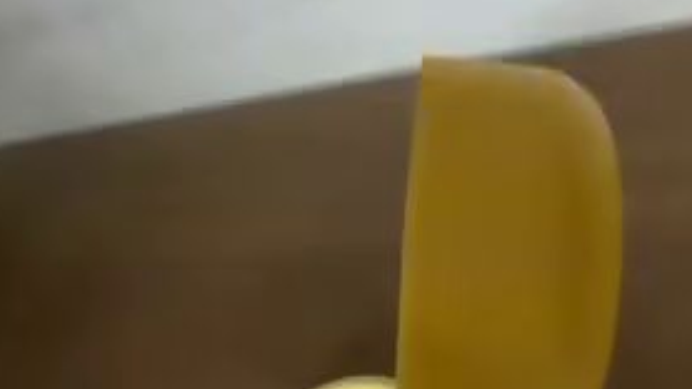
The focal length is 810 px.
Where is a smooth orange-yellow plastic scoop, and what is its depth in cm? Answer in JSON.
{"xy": [513, 200], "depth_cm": 10.1}
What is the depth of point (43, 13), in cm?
66.2
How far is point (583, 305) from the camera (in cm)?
10.1
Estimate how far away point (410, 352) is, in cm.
9.8
